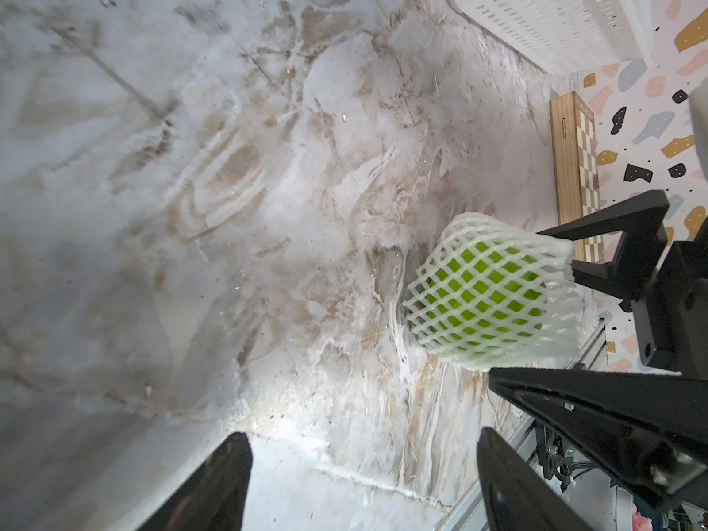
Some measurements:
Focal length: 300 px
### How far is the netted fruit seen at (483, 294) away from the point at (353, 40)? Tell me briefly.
My estimate is 6.2 inches.

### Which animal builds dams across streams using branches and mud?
Beavers build dams across streams using branches and mud.

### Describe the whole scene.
A black gripper is at a green item wrapped in white foam netting, on a glossy grey, white and brown marbled surface. Near the top right are part of a white plastic basket and a wooden item with a checkered pattern. Beyond them is a pale background covered in colourful terrazzo-style shapes.

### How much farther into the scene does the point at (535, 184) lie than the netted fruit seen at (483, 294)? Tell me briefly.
By about 8.0 inches.

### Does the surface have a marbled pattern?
Yes, the surface has a marbled pattern.

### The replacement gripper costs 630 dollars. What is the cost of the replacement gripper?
The replacement gripper costs 630 dollars.

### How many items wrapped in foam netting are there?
There is one item wrapped in foam netting.

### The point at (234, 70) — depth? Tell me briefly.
It's about 5.2 inches away.

